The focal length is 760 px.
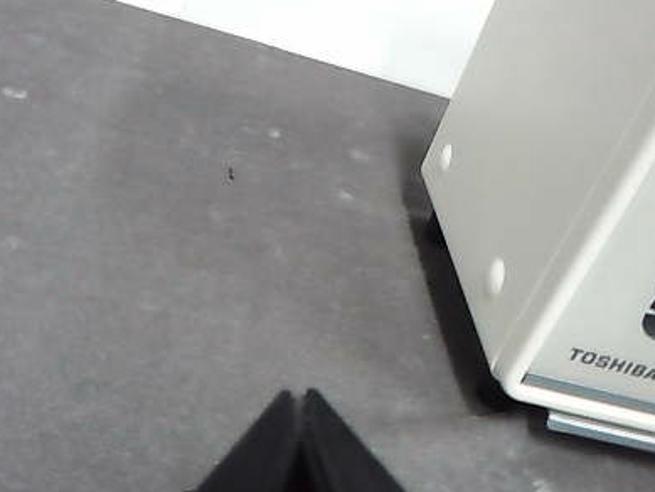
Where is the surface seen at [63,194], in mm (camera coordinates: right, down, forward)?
(-138, -27, 395)

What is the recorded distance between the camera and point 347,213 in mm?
481

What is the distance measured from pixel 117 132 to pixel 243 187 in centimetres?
8.8

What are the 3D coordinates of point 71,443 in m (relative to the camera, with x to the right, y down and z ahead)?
(-0.090, 0.069, 0.267)

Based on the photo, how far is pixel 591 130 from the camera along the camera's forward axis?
0.30 meters

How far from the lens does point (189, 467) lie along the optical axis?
27.6 centimetres

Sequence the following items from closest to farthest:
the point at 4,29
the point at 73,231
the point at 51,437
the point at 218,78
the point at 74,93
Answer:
the point at 51,437 → the point at 73,231 → the point at 74,93 → the point at 4,29 → the point at 218,78

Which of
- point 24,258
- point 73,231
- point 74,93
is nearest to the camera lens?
point 24,258

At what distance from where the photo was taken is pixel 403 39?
2.354ft

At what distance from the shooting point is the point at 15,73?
0.49 meters

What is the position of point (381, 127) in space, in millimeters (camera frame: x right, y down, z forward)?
(44, -98, 627)

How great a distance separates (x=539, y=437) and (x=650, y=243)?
112mm

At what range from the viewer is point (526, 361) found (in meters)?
0.32

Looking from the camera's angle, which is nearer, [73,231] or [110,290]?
[110,290]

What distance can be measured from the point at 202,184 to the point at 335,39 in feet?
1.04

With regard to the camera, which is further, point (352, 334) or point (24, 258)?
point (352, 334)

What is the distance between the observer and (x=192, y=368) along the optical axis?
12.54 inches

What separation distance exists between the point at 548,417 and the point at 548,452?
23mm

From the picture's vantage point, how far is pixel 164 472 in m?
0.27

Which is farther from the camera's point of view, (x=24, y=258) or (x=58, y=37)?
(x=58, y=37)

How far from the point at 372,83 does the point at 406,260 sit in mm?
310

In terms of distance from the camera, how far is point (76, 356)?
30.2 centimetres

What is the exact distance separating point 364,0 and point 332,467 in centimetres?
65.3
